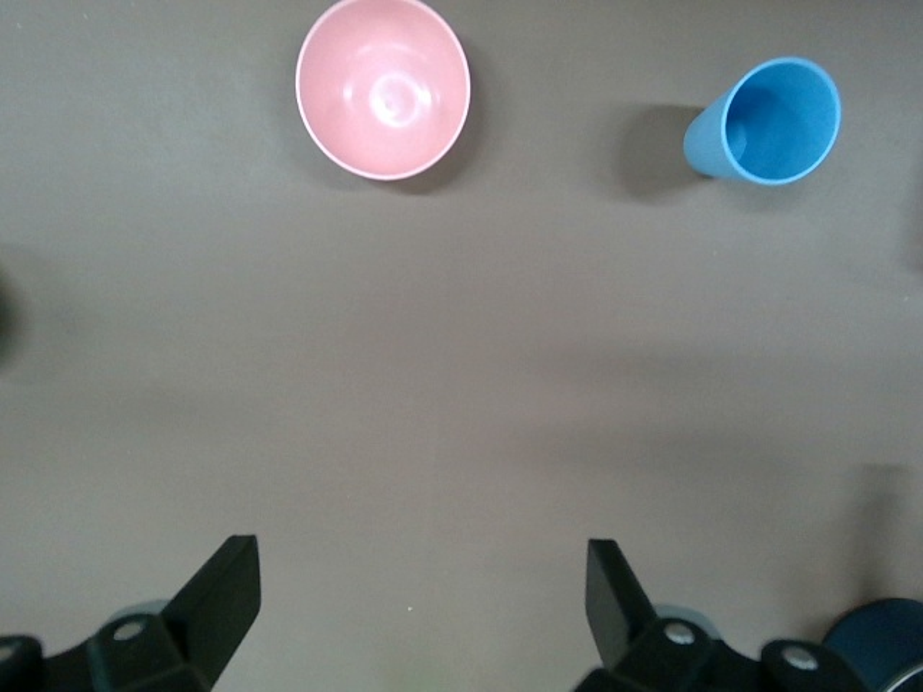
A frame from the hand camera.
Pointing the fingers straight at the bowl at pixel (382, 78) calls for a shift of five centimetres left and twenty-five centimetres up.
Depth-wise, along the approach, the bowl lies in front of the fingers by thirty-three centimetres.
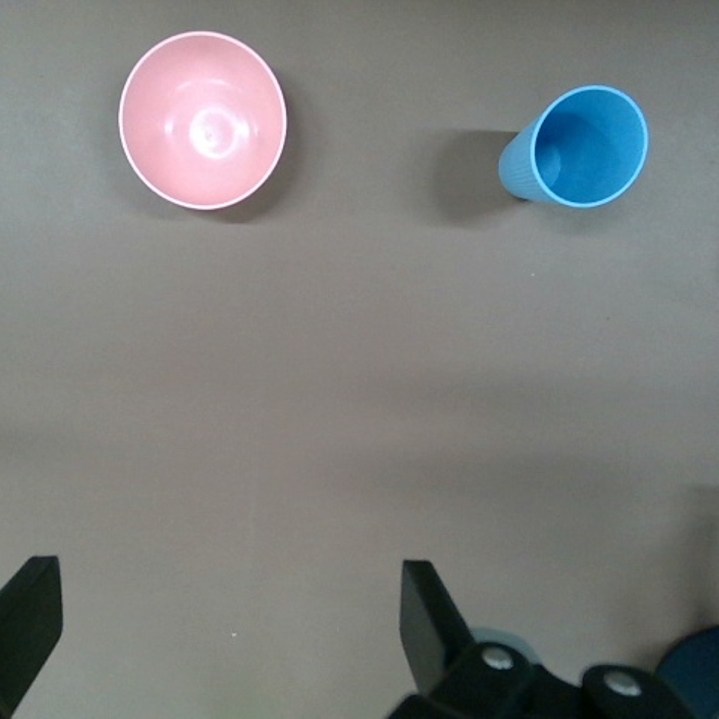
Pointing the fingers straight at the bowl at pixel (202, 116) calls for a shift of five centimetres left and twenty-three centimetres up.
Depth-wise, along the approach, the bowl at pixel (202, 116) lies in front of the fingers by thirty-seven centimetres.
